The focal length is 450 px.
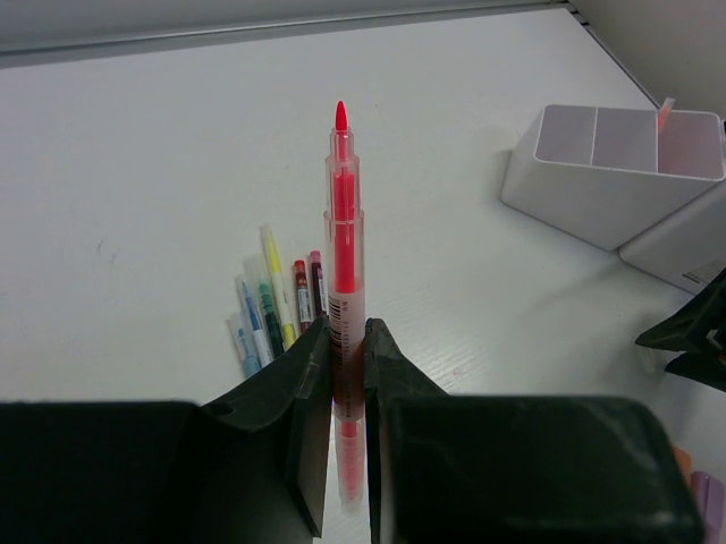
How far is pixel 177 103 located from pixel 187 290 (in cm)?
20.8

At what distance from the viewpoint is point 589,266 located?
470 millimetres

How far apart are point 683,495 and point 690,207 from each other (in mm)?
470

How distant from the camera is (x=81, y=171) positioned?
38.3 cm

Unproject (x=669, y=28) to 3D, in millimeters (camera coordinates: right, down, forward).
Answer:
(470, -385, 677)

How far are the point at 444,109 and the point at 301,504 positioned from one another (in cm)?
52.4

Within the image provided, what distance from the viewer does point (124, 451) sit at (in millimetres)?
33

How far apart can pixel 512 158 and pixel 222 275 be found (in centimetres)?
33.9

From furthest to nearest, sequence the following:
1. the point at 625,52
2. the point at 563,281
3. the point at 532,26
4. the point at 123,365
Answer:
the point at 625,52 → the point at 532,26 → the point at 563,281 → the point at 123,365

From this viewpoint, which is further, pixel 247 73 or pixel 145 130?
pixel 247 73

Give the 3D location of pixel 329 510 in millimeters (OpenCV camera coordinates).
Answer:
(-25, 163, 308)

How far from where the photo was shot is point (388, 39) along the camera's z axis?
22.36 inches

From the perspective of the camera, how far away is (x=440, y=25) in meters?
0.611

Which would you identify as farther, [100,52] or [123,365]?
[100,52]

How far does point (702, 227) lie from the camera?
412 mm

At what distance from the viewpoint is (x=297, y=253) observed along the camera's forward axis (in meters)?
0.396

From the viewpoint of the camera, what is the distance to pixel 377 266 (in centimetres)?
40.9

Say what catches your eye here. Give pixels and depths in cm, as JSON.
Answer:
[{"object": "red pen", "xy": [343, 215], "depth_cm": 10.5}]
